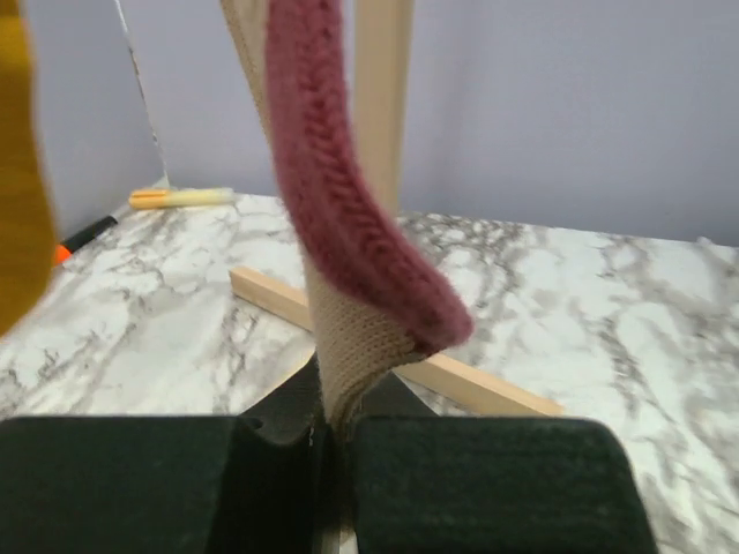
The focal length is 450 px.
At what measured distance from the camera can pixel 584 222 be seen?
0.530 metres

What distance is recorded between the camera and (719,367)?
12.74 inches

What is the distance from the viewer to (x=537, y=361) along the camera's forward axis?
0.329 metres

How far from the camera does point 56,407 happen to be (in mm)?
292

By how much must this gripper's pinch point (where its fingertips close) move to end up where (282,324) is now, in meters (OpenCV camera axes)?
(-0.066, 0.015, 0.211)

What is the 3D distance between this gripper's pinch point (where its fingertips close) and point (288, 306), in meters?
0.213

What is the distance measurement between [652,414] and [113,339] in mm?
387

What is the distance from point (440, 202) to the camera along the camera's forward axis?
552 millimetres

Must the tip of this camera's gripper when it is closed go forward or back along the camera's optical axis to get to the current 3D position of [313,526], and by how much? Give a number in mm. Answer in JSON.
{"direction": "back", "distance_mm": 85}

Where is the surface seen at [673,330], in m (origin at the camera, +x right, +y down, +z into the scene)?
(0.239, 0.038, 0.357)

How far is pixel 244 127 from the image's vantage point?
55.0 centimetres

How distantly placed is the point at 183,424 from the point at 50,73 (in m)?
0.540

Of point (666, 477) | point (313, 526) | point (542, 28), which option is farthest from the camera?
point (542, 28)

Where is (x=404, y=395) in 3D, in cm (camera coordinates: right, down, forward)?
(0.6, 2.2, 9.0)

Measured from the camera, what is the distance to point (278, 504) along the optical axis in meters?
0.052

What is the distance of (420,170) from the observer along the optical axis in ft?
1.753

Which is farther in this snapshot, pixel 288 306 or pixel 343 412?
pixel 288 306

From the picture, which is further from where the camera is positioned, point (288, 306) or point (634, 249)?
point (634, 249)

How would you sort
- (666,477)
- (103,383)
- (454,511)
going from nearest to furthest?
(454,511) < (666,477) < (103,383)

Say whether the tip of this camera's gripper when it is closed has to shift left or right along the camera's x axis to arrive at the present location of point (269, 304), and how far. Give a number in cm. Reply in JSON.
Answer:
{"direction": "left", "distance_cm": 7.7}

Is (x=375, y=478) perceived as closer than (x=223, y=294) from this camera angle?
Yes

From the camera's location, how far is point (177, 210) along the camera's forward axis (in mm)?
526

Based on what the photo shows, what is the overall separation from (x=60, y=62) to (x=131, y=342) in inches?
12.03

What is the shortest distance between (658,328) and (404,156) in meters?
0.316

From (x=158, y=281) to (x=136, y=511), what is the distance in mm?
422

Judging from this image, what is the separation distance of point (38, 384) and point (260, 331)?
15.3 cm

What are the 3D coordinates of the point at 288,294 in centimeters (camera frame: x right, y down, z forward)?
(-6.6, 0.9, 35.2)
